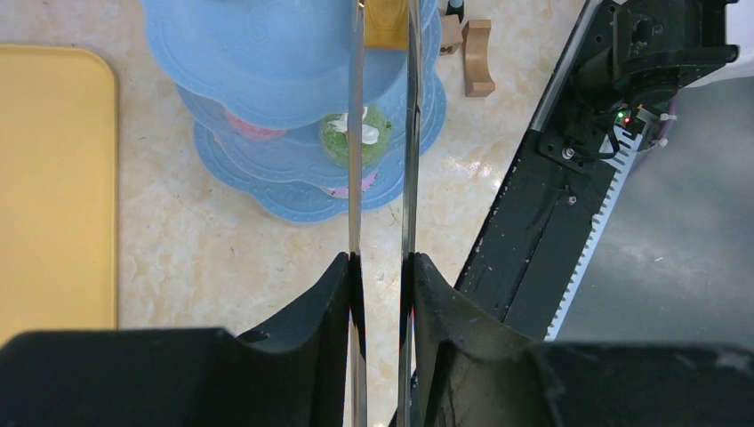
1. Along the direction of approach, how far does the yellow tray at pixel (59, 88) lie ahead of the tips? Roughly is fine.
251 mm
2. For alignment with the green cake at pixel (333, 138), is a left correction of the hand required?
yes
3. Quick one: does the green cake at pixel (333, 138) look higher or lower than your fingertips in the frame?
higher
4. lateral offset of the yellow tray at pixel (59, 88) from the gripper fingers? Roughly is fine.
left: 318 mm
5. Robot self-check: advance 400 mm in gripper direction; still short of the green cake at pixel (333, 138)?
no
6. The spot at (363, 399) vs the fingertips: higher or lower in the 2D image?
lower
